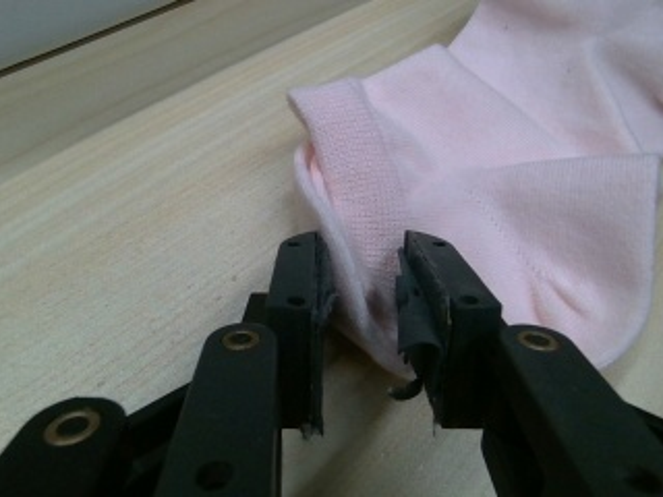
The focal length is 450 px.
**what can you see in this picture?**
a pink sock, a black two-fingered gripper and a pale wooden surface.

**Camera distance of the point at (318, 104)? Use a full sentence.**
The point at (318, 104) is at a depth of 4.2 inches.

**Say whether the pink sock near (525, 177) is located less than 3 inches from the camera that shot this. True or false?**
False

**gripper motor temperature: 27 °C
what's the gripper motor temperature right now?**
the gripper motor is at 27 °c.

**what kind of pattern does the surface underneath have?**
it has a light wood grain with fine streaks running through it.

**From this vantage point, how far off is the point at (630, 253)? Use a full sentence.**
The point at (630, 253) sits 4.0 inches from the camera.

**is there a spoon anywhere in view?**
no, there isn't

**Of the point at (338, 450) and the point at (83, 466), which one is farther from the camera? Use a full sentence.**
Looking at the point at (83, 466) and the point at (338, 450), the one further back is the point at (338, 450).

